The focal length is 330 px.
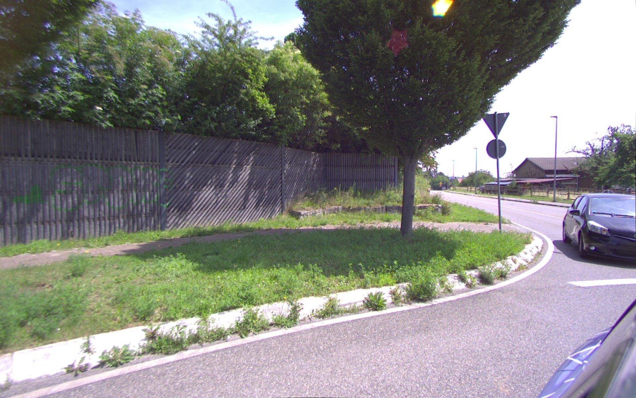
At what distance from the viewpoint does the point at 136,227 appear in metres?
9.47

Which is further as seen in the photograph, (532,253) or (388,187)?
(388,187)

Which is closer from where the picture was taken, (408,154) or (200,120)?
(408,154)

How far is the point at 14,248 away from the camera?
6.93 metres

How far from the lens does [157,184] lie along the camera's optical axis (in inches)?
387

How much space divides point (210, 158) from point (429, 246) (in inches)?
302

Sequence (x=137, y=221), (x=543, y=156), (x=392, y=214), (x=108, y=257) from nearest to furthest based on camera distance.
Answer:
1. (x=108, y=257)
2. (x=137, y=221)
3. (x=392, y=214)
4. (x=543, y=156)

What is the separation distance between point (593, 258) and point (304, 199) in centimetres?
970

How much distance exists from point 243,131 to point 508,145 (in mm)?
8804

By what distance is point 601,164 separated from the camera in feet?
118

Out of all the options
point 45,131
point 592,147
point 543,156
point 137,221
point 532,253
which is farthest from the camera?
point 543,156

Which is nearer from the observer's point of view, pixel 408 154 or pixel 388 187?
pixel 408 154

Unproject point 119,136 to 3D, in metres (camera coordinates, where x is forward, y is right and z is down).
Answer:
(9.12, -5.38, -1.56)

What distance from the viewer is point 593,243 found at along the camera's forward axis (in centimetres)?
738

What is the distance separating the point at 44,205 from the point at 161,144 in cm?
325

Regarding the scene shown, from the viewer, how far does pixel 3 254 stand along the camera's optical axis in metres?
6.68

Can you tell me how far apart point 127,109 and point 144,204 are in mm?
2621

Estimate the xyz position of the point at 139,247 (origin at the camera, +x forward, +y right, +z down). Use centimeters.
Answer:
(752, -398, 114)

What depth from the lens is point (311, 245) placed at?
7015mm

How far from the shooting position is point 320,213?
1401 centimetres

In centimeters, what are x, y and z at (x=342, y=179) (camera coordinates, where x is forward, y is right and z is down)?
(1737, 149, -79)

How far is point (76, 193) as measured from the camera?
27.7ft

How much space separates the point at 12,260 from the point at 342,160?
13.6 m
